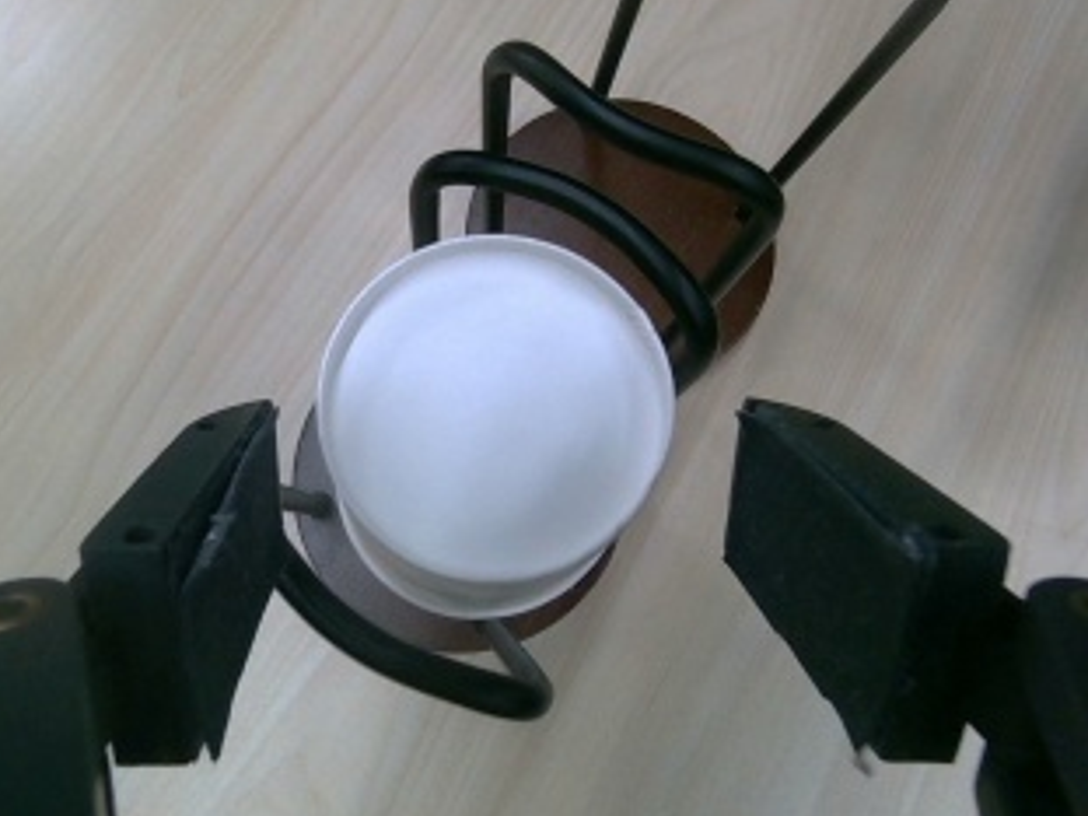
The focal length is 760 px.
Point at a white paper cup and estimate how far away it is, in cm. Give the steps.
Position in the image: (498, 393)
Endpoints: (361, 293), (608, 540)
Apparent size = √((608 − 361)² + (540 − 293)²) = 349 px
Actual size ≈ 5.3 cm
Depth = focal length × actual size ÷ apparent size = 760 × 5.3 ÷ 349 = 11.5 cm
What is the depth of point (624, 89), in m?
0.288
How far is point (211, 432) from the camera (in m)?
0.092
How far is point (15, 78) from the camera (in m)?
0.292
